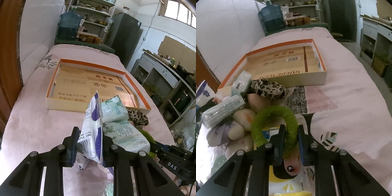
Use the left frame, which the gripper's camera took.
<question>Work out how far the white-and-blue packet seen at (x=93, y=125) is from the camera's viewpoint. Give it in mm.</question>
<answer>~90 mm</answer>
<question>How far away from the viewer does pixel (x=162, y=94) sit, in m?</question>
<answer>~1.315 m</answer>
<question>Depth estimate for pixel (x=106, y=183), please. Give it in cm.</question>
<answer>~10.8 cm</answer>
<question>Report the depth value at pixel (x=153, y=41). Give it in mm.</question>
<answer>~1584 mm</answer>
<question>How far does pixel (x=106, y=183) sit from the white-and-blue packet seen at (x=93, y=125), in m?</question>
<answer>~0.120 m</answer>
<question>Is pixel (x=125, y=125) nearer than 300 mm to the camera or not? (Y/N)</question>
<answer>Y</answer>
